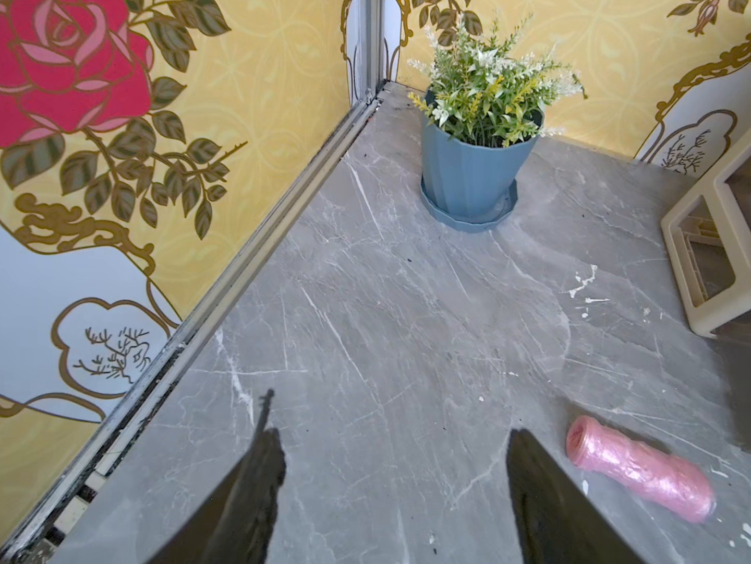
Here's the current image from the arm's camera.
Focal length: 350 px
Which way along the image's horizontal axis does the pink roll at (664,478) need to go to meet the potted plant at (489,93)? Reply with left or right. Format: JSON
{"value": "left"}

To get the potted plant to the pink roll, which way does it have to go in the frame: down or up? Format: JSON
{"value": "down"}

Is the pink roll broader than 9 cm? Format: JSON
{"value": false}

